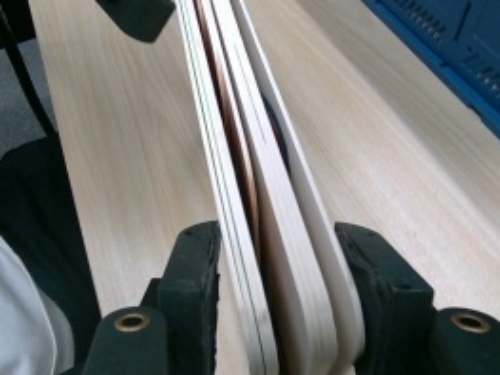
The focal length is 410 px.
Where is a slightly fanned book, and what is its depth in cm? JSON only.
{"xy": [288, 269], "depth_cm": 8.2}
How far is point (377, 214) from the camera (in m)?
0.222
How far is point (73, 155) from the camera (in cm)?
26.9
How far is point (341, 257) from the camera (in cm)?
8.4
